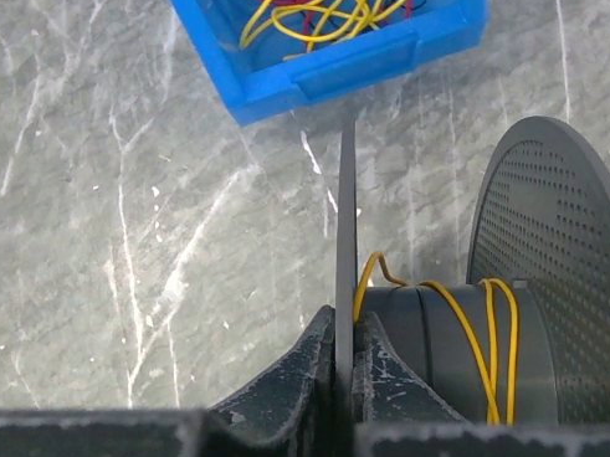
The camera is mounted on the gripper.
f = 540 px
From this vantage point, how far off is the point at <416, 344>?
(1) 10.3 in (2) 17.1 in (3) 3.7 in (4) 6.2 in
4
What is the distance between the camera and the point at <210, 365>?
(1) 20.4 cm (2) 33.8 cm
2
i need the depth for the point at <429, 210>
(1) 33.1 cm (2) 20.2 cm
1
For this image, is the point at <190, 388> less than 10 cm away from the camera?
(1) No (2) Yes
1
